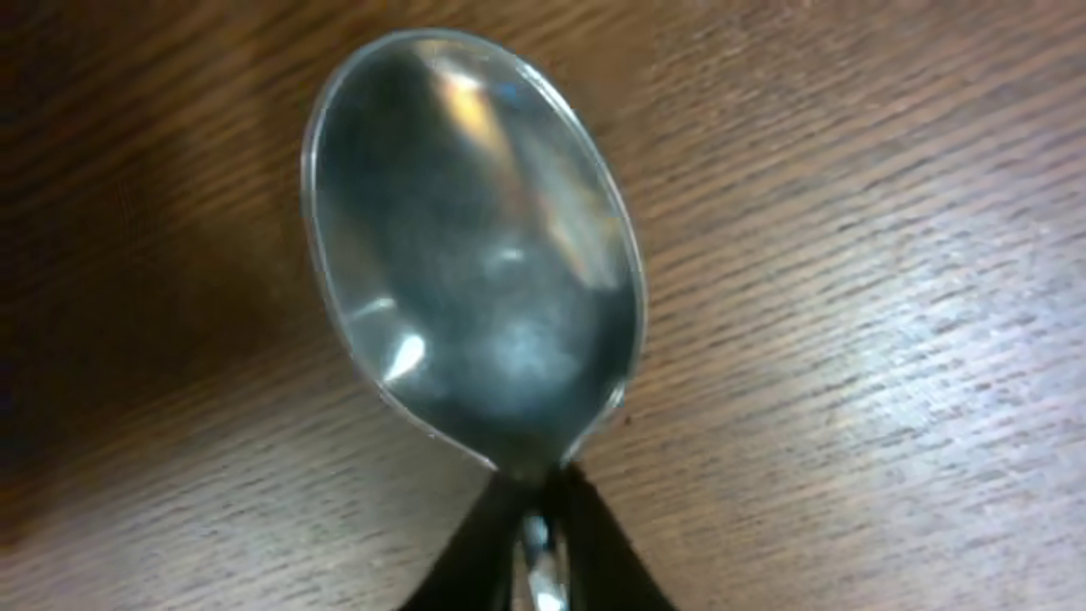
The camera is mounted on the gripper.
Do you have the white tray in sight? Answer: no
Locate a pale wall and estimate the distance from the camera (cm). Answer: not found
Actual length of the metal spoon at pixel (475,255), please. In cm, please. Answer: 7
